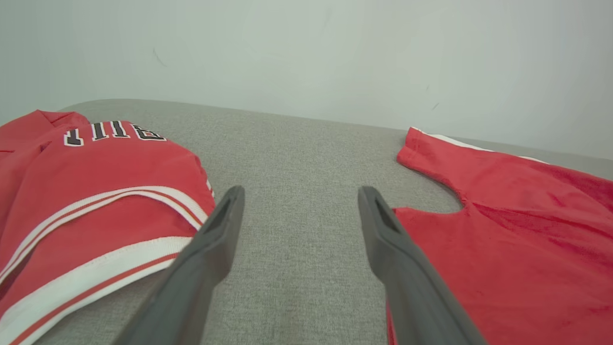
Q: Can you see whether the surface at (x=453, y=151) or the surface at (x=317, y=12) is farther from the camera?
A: the surface at (x=317, y=12)
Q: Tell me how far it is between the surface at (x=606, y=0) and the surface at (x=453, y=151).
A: about 48.6 centimetres
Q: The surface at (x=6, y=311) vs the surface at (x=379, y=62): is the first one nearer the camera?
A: yep
